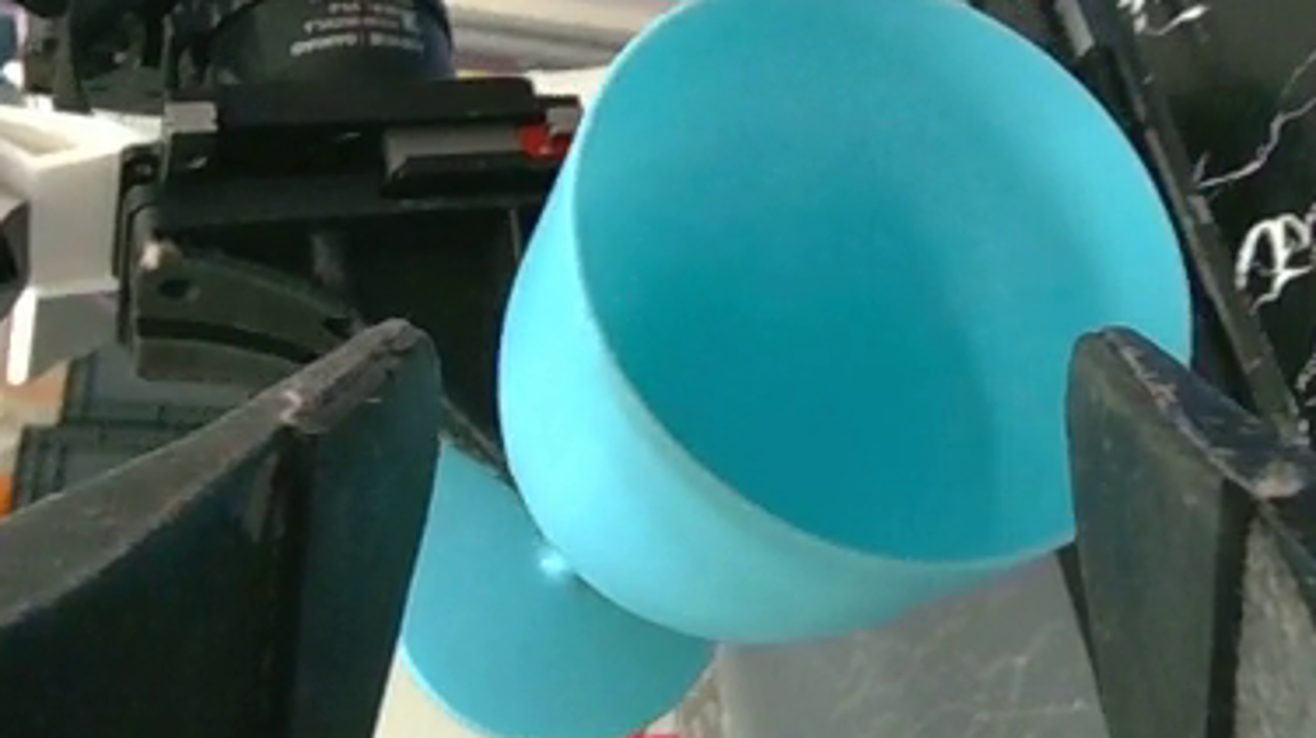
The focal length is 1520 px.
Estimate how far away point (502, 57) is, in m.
0.910
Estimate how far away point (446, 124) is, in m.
0.326
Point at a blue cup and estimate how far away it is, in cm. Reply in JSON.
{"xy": [859, 215], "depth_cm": 20.7}
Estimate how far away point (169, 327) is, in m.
0.318
